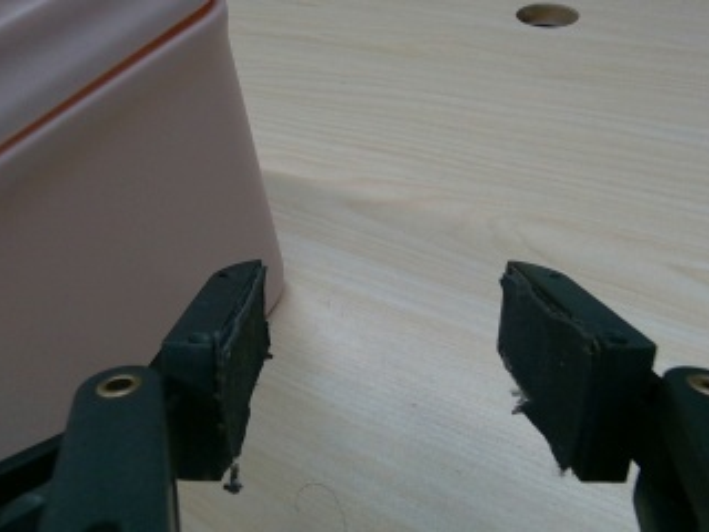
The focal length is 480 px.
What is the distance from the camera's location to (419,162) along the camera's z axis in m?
0.28

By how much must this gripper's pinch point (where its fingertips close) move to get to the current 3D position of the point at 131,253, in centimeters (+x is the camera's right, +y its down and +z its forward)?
(-6.4, -1.2, 1.2)

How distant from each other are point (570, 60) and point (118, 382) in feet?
1.24

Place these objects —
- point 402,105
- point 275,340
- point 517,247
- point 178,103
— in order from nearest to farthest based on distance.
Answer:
point 178,103 < point 275,340 < point 517,247 < point 402,105

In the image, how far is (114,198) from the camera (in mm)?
114

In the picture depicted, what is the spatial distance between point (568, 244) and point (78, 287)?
0.688 feet

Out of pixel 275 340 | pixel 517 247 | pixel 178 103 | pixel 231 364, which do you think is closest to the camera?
pixel 231 364

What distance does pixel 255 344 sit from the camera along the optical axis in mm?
88

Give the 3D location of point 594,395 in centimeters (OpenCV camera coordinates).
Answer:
(3.6, 1.9, 7.2)

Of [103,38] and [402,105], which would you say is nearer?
[103,38]

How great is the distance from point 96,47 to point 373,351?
0.480ft

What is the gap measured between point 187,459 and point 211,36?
0.10 m

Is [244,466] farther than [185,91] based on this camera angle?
Yes

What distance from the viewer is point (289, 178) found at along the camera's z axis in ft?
0.93

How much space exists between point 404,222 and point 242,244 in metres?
0.10

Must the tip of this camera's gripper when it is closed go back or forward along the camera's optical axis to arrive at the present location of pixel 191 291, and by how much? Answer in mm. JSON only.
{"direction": "forward", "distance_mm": 40}

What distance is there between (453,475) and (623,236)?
147 mm

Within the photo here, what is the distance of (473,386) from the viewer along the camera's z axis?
0.19 metres

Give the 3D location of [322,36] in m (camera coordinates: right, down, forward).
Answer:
(-0.028, -0.195, 0.407)

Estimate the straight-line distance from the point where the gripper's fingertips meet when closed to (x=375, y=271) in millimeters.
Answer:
120

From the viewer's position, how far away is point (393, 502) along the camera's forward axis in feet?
0.54

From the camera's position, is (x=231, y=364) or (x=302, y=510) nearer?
(x=231, y=364)

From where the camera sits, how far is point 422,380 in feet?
0.64

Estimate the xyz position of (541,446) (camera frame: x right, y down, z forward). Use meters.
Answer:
(0.067, 0.065, 0.174)

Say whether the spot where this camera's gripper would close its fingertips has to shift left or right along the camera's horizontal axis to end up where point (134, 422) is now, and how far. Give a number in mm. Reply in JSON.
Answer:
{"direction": "left", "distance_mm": 33}

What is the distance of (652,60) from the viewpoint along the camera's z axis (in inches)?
13.53

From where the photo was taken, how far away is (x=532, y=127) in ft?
0.98
